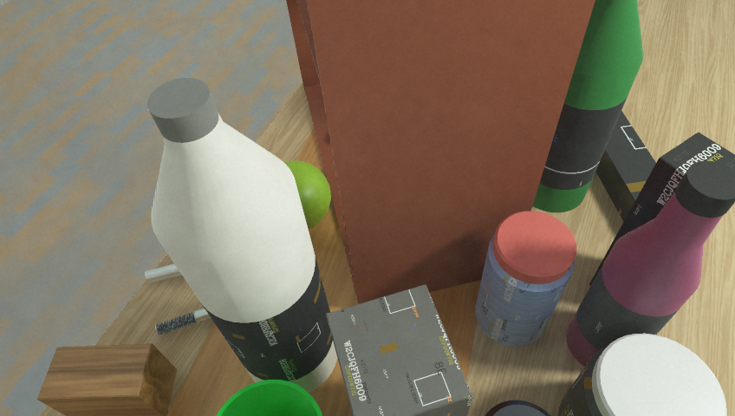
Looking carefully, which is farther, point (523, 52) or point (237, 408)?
point (237, 408)

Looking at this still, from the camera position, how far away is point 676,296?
35.1cm

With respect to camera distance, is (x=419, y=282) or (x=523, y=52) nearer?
(x=523, y=52)

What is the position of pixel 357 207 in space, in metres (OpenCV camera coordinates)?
(-0.008, 0.000, 0.389)

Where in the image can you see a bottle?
(240, 238)

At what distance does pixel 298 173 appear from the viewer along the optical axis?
53.7 cm

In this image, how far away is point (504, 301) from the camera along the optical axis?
421 mm

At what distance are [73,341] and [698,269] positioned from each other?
1.528 m

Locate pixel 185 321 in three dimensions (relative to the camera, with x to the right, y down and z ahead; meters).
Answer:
(-0.180, 0.112, 0.506)

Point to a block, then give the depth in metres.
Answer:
(108,380), 0.422 metres

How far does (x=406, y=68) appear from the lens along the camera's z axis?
0.984 ft

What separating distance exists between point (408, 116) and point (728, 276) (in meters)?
0.402

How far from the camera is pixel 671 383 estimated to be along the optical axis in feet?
1.140

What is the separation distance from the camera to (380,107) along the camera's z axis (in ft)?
1.043

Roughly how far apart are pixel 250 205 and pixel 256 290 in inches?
2.51

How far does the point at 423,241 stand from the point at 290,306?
0.476 ft

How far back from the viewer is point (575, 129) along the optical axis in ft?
1.566

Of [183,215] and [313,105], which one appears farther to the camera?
[313,105]

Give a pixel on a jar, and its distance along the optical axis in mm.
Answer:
(524, 276), 386 mm

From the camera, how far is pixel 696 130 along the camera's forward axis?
638mm

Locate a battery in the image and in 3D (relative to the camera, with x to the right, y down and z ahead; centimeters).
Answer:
[161,274], at (-21.8, 7.0, 54.3)
